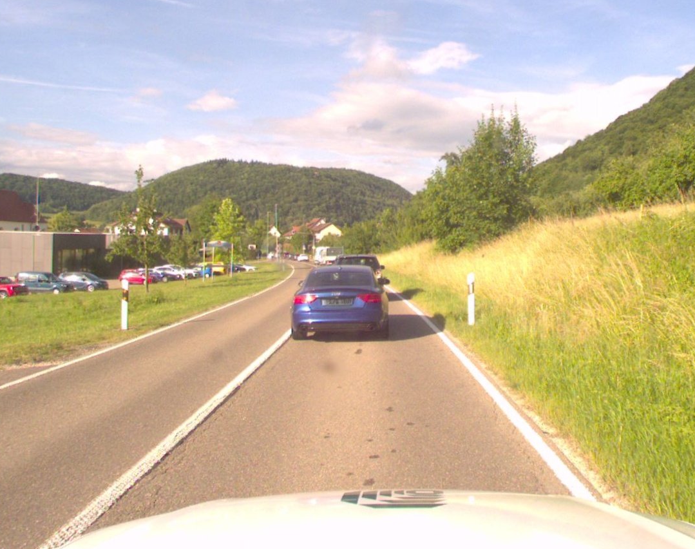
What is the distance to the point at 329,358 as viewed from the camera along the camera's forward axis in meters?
9.53

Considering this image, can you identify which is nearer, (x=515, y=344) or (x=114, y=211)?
(x=515, y=344)

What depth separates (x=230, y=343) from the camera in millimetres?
11584

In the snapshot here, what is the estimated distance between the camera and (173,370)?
872 centimetres

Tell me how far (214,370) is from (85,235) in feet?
238

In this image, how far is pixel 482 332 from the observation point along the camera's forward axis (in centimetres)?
1129

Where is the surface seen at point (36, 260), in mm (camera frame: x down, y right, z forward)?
(-1515, -33095, 69006)

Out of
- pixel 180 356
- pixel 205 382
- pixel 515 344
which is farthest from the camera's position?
pixel 180 356

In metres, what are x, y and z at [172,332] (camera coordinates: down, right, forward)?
(1.17, -3.59, 13.24)

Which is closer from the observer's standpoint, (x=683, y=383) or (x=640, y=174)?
(x=683, y=383)

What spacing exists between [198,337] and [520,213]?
2663 cm

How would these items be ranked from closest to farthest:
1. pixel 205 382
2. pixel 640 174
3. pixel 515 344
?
pixel 205 382 < pixel 515 344 < pixel 640 174

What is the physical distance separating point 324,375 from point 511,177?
27.4 meters

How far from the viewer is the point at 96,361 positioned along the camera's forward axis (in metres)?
9.61

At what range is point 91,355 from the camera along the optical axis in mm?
10352

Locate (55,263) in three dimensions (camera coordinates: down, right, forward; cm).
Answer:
(-129, -3131, 6942)

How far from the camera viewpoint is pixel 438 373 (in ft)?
26.9

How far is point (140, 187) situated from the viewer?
118ft

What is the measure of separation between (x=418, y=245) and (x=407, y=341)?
1992 inches

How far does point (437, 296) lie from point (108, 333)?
10.5 meters

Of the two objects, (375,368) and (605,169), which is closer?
(375,368)

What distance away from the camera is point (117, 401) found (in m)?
7.01

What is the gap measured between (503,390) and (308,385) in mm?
2301
